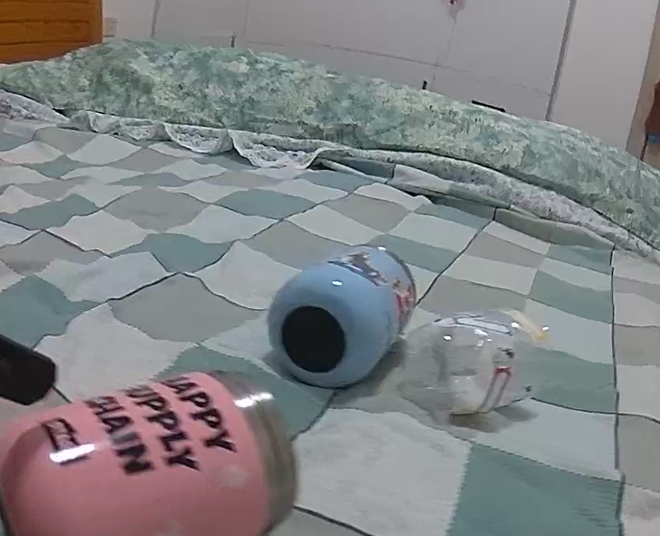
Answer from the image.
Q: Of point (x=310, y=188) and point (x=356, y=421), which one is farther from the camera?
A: point (x=310, y=188)
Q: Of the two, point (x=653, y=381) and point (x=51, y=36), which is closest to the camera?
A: point (x=653, y=381)
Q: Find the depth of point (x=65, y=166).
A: roughly 87.6 cm
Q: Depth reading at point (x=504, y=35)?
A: roughly 196.7 cm
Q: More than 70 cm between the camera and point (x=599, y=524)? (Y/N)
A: N
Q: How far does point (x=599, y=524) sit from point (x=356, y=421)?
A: roughly 15.9 cm
